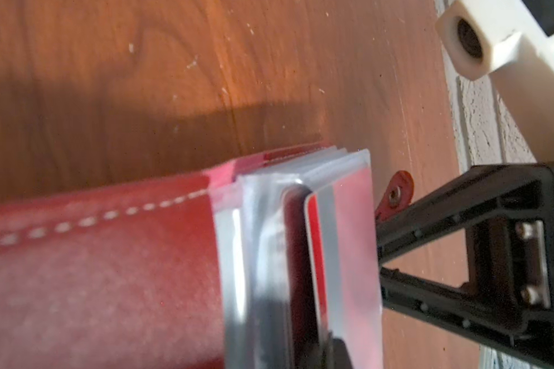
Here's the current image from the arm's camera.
In the image from the wrist camera, what shift lines the gripper up on the dark red credit card at pixel (x=314, y=240) in inches?
left 0.1, up 0.9
How much does the wrist need to advance for the fingertips to be even with the dark red credit card at pixel (x=314, y=240) in inches?
0.6
